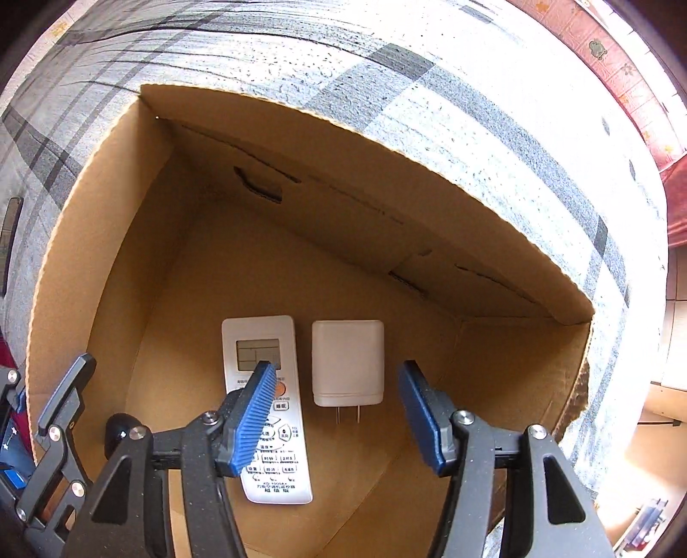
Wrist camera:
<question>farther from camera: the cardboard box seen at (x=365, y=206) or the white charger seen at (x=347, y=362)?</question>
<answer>white charger</answer>
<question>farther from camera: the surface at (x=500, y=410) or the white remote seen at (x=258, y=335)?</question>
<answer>white remote seen at (x=258, y=335)</answer>
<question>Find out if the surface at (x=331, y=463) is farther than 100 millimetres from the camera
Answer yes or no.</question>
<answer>Yes</answer>
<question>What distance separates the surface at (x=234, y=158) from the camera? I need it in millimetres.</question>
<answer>103</answer>
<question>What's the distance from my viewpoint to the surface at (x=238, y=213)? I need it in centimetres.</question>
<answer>16.7</answer>
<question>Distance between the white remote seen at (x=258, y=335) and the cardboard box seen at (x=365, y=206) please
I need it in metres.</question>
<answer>0.101</answer>
